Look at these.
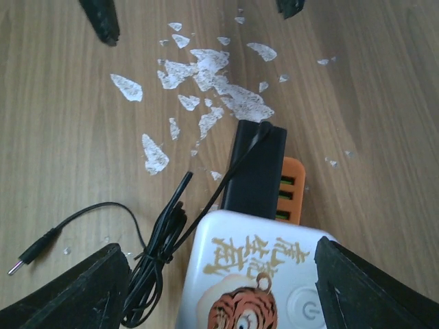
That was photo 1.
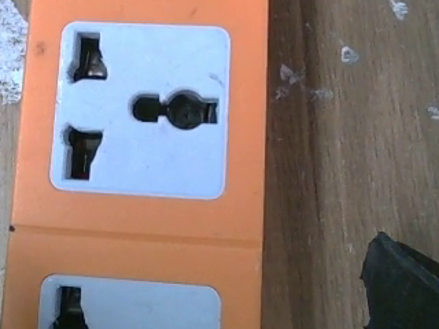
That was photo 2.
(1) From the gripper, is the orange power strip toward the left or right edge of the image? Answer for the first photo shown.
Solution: Right.
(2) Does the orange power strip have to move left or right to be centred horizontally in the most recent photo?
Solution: Right.
